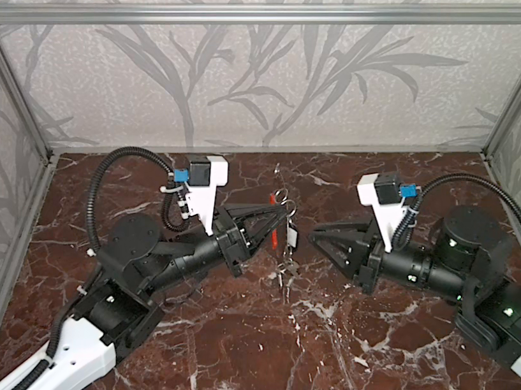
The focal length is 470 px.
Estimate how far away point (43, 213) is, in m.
1.112
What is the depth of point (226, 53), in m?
1.071
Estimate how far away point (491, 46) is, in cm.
106.0
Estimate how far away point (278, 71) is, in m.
1.113
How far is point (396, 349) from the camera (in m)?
0.900
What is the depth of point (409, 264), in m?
0.570
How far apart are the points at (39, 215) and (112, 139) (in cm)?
28.2
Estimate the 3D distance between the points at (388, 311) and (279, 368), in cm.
25.2
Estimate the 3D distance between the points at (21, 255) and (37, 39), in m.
0.484
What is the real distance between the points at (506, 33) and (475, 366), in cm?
71.0
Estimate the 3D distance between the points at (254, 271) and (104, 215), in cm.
38.3
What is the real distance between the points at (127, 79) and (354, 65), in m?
0.538
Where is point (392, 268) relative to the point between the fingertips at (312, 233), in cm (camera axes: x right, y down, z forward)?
9.1, 3.8, -6.1
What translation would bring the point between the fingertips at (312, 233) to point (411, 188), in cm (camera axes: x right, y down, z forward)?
10.3, -6.0, -9.4
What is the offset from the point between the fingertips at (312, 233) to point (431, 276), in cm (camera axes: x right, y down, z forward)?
13.1, 4.4, -8.0
